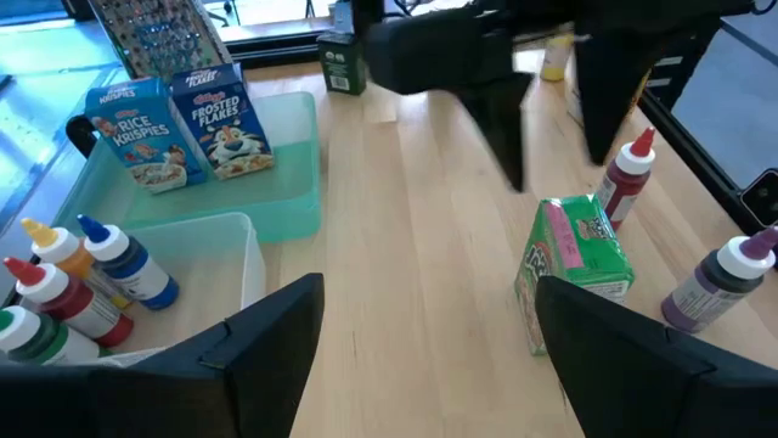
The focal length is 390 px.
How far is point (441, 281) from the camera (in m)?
0.380
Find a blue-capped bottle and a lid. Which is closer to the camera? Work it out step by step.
Blue-capped bottle: pixel (123, 257), depth ≈ 31.9 cm
Lid: pixel (20, 321), depth ≈ 27.2 cm
Compare the depths: 27.2 < 31.9
Closer to the camera: lid
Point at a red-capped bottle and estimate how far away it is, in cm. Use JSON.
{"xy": [627, 174], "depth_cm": 34.3}
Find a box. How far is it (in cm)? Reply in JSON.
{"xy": [209, 89], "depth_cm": 40.6}
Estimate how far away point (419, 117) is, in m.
0.549
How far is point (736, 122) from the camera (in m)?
1.806
